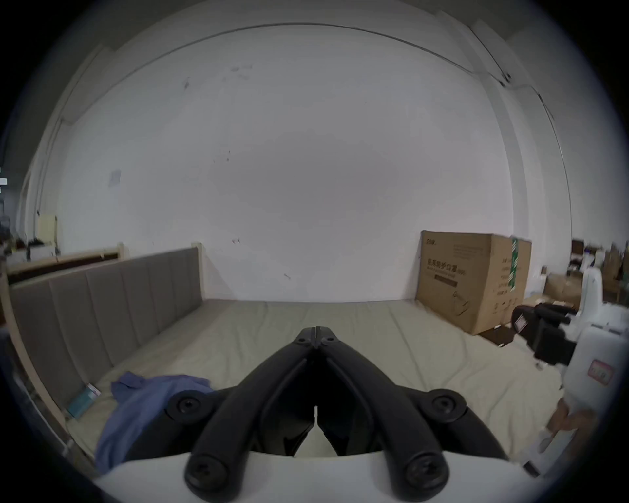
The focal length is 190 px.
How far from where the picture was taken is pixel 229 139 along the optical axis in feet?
3.377

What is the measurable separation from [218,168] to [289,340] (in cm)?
111.2

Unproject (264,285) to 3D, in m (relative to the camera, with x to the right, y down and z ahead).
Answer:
(-0.320, 0.207, 1.140)

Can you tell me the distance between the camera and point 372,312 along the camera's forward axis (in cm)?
100.7

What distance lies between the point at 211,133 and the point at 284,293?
4.081 ft

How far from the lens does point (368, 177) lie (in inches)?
43.89

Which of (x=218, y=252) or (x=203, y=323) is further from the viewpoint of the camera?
(x=218, y=252)

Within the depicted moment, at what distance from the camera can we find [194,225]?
1071 millimetres

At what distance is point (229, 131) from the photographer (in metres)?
1.023

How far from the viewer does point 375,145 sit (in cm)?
109.5

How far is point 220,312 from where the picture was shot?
0.907 m

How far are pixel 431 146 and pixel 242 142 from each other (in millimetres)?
1381

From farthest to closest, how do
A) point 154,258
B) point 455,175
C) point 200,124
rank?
point 455,175 → point 200,124 → point 154,258

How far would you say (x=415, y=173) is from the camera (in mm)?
1125

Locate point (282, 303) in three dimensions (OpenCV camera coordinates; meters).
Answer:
(-0.201, 0.317, 1.113)

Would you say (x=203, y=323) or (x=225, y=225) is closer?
(x=203, y=323)

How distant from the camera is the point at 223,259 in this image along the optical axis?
1.108 m

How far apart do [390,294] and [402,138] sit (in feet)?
3.720

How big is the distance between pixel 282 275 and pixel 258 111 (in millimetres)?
1145

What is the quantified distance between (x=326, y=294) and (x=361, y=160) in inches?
35.69

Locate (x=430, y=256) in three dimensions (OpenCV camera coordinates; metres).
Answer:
(0.764, 0.027, 1.085)

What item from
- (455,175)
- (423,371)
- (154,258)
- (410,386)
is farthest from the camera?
(455,175)

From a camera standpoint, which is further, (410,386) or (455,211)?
(455,211)
